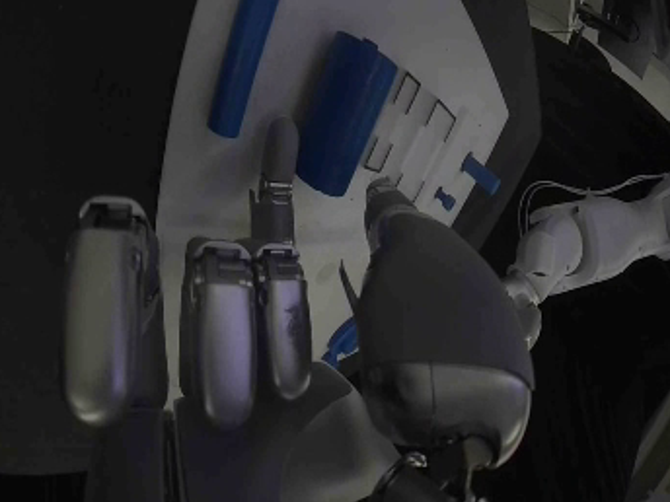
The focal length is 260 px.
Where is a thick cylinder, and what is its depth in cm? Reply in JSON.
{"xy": [343, 107], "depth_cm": 11.1}
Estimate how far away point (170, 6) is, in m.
0.08
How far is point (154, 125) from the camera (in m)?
0.10
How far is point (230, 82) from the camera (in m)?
0.09
